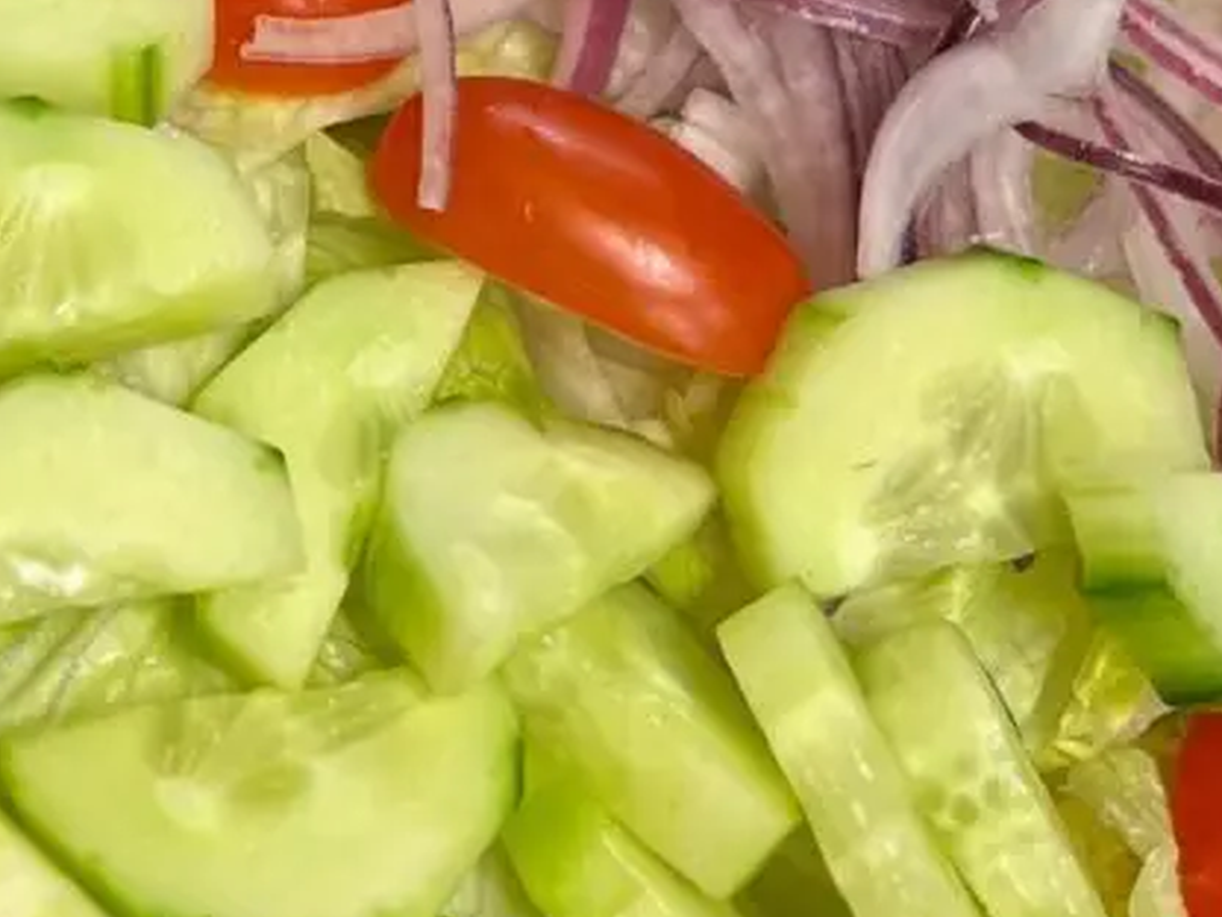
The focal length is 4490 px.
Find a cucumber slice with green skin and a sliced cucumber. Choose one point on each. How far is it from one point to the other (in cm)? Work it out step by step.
Cucumber slice with green skin: pixel (277, 818), depth ≈ 30.7 cm
Sliced cucumber: pixel (42, 518), depth ≈ 30.4 cm
Gap across the image ≈ 2.6 cm
Depth gap = 30.7 - 30.4 = 0.3 cm
Straight-line distance = √(gap across the image² + depth gap²) = √(2.6² + 0.3²) = 2.6 cm
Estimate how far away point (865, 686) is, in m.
0.319
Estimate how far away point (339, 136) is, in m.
0.344
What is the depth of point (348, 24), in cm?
33.2
